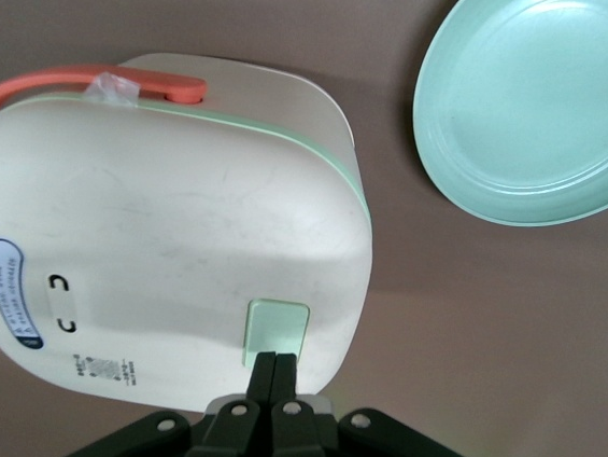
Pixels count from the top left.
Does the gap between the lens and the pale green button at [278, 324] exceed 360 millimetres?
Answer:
no
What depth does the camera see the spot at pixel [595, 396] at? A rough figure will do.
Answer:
459 millimetres
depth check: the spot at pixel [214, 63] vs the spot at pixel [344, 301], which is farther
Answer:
the spot at pixel [214, 63]
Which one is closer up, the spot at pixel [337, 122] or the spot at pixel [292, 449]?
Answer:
the spot at pixel [292, 449]
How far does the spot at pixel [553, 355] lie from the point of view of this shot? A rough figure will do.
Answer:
430 millimetres
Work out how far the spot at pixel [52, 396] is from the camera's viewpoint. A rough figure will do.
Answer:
519 millimetres
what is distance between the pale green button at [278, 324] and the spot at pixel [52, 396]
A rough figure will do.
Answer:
486 millimetres
